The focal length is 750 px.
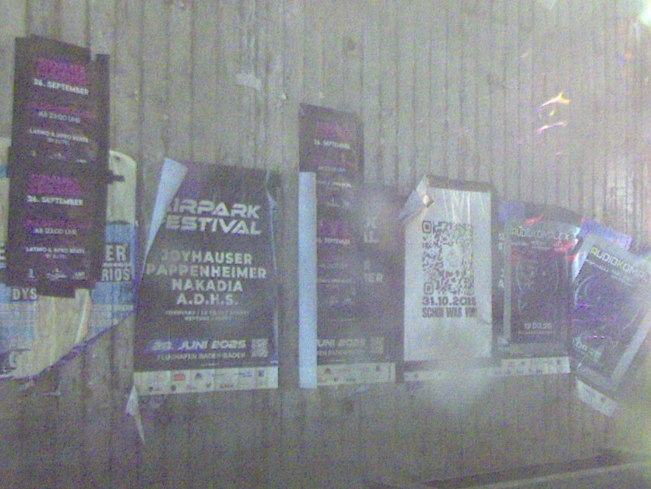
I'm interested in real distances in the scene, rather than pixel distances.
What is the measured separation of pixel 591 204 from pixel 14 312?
3.09m

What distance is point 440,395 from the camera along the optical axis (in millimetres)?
3492

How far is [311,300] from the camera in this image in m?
3.08

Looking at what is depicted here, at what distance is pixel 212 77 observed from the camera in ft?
9.50

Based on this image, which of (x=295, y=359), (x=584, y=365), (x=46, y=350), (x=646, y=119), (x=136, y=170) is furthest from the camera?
(x=646, y=119)

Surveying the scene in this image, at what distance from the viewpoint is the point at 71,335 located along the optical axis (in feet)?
8.31

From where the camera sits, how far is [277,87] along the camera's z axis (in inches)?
121

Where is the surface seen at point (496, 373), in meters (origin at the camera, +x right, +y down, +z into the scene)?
(0.84, 0.62, 3.71)

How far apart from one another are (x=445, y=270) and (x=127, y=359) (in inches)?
61.8

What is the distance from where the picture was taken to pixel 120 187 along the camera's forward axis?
2.68 m

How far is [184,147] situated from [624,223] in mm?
2696

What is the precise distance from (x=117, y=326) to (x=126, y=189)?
18.5 inches

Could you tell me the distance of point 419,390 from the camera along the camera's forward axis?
3413 mm

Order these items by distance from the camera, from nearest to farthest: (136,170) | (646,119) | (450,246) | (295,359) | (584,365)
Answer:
1. (136,170)
2. (295,359)
3. (450,246)
4. (584,365)
5. (646,119)

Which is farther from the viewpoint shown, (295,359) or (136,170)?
(295,359)

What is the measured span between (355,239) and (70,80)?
4.32ft

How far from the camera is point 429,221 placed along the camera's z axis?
3.49m

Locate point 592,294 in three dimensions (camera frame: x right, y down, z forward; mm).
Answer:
(1379, 254, 3926)

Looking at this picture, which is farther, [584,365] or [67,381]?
[584,365]

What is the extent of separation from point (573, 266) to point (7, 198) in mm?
2777

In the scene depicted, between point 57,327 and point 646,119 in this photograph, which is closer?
point 57,327

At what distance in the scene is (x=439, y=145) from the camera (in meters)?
3.56

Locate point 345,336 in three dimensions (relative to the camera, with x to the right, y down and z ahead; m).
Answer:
(0.08, 0.38, 3.18)
